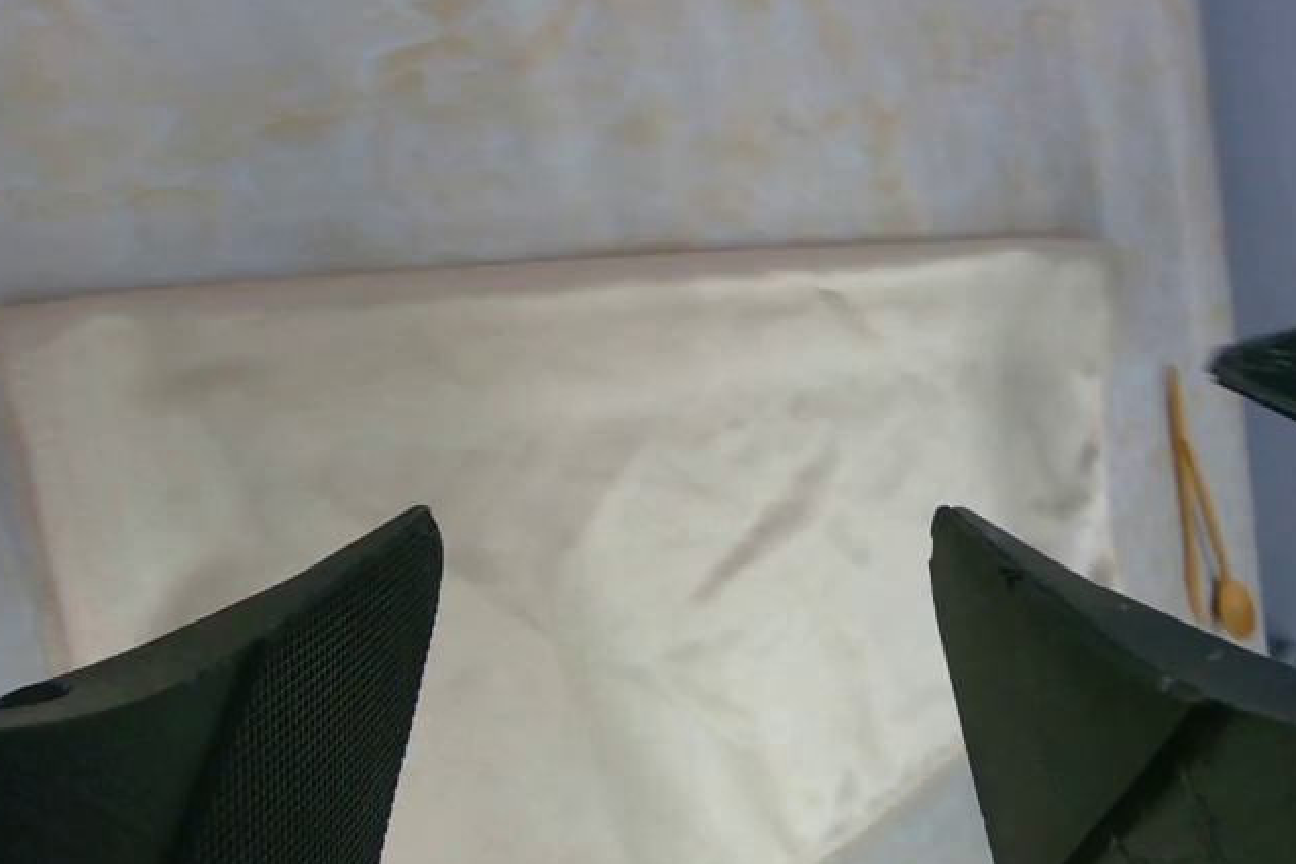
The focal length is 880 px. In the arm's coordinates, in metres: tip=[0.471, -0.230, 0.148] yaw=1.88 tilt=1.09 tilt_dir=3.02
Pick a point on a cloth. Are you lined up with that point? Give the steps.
Cloth: pixel (681, 428)
Where the gripper would land if lowered straight down: (403, 509)
Error right in the picture ≈ 0.099 m
Error up in the picture ≈ 0.026 m
Picture right, in the arm's axes = (cos(yaw), sin(yaw)) = (cos(1.88), sin(1.88)) = (-0.304, 0.953)
Picture up, in the arm's axes = (-sin(yaw), cos(yaw)) = (-0.953, -0.304)
Move = error right × picture right + error up × picture up = 0.099 × (-0.304, 0.953) + 0.026 × (-0.953, -0.304) = (-0.055, 0.086) m
Goal = tip + move = (0.471, -0.230) + (-0.055, 0.086) = (0.416, -0.144) m
Distance to move = √((-0.055)² + 0.086²) = 0.102 m
Lined up (within 0.02 m)? 0.102 ≥ 0.02, so no
